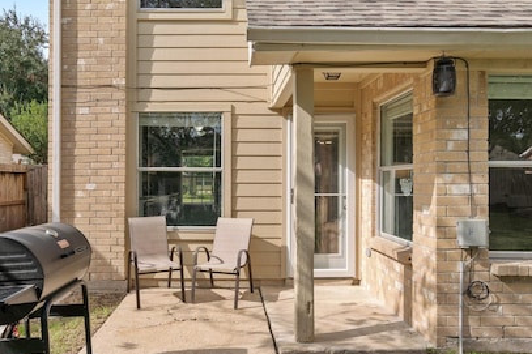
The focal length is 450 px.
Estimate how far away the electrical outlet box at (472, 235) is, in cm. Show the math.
Edges: (456, 233), (488, 233)
Real size ≈ 26.6 cm
Size in the image = 488 - 456 = 32 px
Depth = focal length × real size / size in the image = 450 × 26.6 / 32 = 374.1 cm
